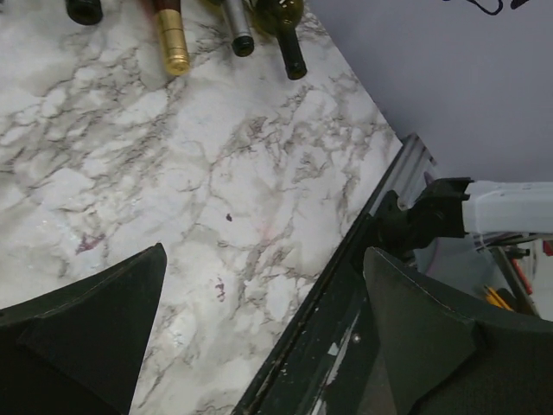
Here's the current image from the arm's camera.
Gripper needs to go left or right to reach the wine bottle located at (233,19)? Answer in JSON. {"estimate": "left"}
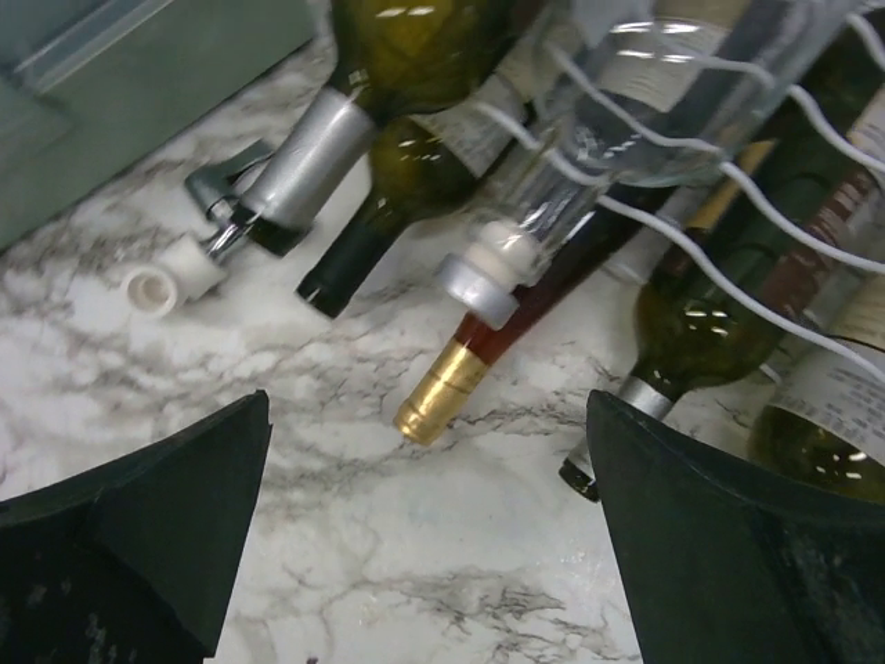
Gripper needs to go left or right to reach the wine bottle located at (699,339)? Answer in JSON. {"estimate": "right"}
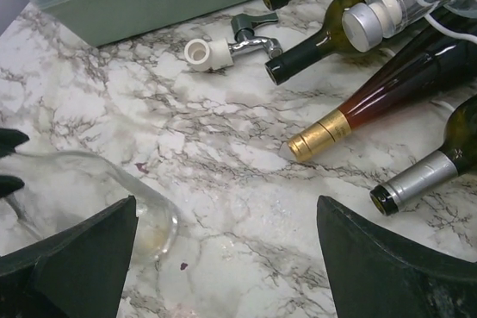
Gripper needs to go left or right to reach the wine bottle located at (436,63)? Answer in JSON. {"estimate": "right"}
